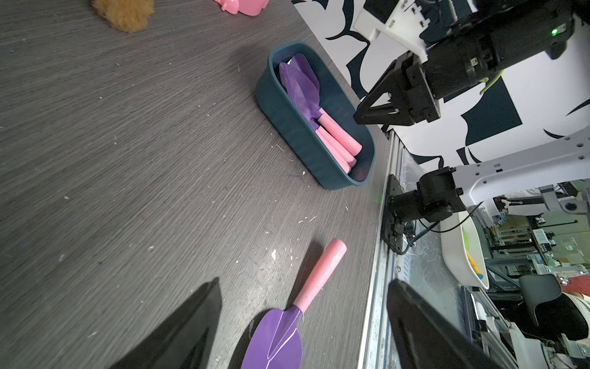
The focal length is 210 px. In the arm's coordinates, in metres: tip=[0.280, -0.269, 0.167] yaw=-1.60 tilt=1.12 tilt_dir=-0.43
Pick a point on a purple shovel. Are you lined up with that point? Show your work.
Purple shovel: at (275, 347)
Spot straight below the gripper: (201, 298)
Gap right in the picture ≈ 0.087 m
Gap up in the picture ≈ -0.044 m
Picture right, in the arm's axes = (cos(yaw), sin(yaw)) = (cos(-1.60), sin(-1.60)) = (-0.029, -1.000)
Picture up, in the arm's axes = (-sin(yaw), cos(yaw)) = (1.000, -0.029)
Move = gap right × picture right + gap up × picture up = 0.087 × (-0.029, -1.000) + (-0.044) × (1.000, -0.029) = (-0.047, -0.086) m
New position = tip + move = (0.280, -0.269) + (-0.047, -0.086) = (0.233, -0.355) m
Distance to move = √((-0.047)² + (-0.086)²) = 0.098 m
Lined up (within 0.02 m)? 0.098 ≥ 0.02, so no
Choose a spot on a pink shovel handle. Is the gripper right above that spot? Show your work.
Pink shovel handle: at (335, 251)
Spot straight below the gripper: (201, 298)
Gap right in the picture ≈ 0.158 m
Gap up in the picture ≈ 0.054 m
Picture right, in the arm's axes = (cos(yaw), sin(yaw)) = (cos(-1.60), sin(-1.60)) = (-0.029, -1.000)
Picture up, in the arm's axes = (-sin(yaw), cos(yaw)) = (1.000, -0.029)
Move = gap right × picture right + gap up × picture up = 0.158 × (-0.029, -1.000) + 0.054 × (1.000, -0.029) = (0.049, -0.160) m
New position = tip + move = (0.280, -0.269) + (0.049, -0.160) = (0.329, -0.429) m
Distance to move = √(0.049² + (-0.160)²) = 0.167 m
Lined up (within 0.02 m)? 0.167 ≥ 0.02, so no
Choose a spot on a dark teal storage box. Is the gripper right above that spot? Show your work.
Dark teal storage box: at (277, 106)
Spot straight below the gripper: (201, 298)
Gap right in the picture ≈ 0.044 m
Gap up in the picture ≈ 0.231 m
Picture right, in the arm's axes = (cos(yaw), sin(yaw)) = (cos(-1.60), sin(-1.60)) = (-0.029, -1.000)
Picture up, in the arm's axes = (-sin(yaw), cos(yaw)) = (1.000, -0.029)
Move = gap right × picture right + gap up × picture up = 0.044 × (-0.029, -1.000) + 0.231 × (1.000, -0.029) = (0.230, -0.051) m
New position = tip + move = (0.280, -0.269) + (0.230, -0.051) = (0.510, -0.320) m
Distance to move = √(0.230² + (-0.051)²) = 0.236 m
Lined up (within 0.02 m)? 0.236 ≥ 0.02, so no
